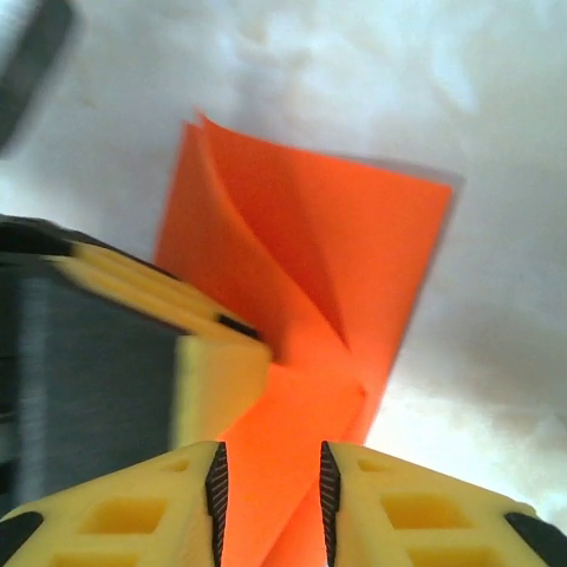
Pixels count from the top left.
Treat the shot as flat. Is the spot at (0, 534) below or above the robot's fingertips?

Below

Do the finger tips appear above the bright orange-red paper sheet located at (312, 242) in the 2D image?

No

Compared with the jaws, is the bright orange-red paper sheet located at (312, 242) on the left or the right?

Right

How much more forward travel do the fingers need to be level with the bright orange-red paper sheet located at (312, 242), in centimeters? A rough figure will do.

6 centimeters

